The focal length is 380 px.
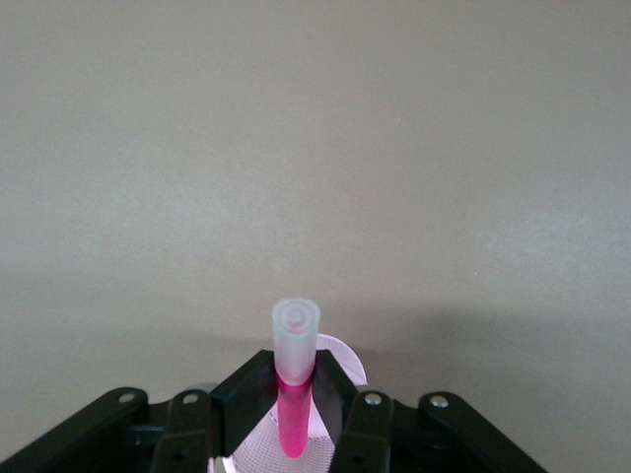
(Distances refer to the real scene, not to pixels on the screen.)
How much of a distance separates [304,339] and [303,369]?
0.019 meters

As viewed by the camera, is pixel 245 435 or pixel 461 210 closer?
pixel 245 435

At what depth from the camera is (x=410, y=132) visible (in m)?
0.308

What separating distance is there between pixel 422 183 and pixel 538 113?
110 millimetres

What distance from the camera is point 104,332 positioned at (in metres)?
0.306

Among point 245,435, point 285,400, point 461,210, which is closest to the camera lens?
point 245,435

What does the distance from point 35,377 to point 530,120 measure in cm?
44.9

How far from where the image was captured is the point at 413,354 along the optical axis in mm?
295

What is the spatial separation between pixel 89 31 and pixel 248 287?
259 millimetres

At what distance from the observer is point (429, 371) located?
29.4cm

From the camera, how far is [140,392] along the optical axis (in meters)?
0.108

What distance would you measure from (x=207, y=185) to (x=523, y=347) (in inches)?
11.00

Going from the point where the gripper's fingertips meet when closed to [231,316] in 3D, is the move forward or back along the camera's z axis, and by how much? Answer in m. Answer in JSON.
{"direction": "forward", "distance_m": 0.139}

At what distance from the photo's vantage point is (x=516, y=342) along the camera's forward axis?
293 millimetres

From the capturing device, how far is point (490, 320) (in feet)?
0.966

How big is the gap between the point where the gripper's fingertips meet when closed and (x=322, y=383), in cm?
3.6

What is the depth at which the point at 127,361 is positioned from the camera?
304 mm

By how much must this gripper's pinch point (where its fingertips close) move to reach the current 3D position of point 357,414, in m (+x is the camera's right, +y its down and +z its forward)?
(0.021, -0.016, -0.062)

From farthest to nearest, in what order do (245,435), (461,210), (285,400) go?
(461,210), (285,400), (245,435)

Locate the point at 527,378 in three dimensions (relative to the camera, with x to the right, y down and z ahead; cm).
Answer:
(16.1, 10.6, 29.0)

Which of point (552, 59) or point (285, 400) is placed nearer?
point (285, 400)

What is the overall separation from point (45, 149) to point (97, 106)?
56 mm

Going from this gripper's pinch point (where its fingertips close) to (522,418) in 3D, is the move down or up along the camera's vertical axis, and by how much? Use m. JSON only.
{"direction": "down", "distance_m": 0.073}

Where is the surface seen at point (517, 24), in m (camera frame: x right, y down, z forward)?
(0.163, -0.177, 0.310)

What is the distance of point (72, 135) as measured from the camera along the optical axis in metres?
0.319

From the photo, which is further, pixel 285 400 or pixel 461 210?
pixel 461 210

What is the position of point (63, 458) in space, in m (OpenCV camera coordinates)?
(-0.058, 0.050, 0.086)
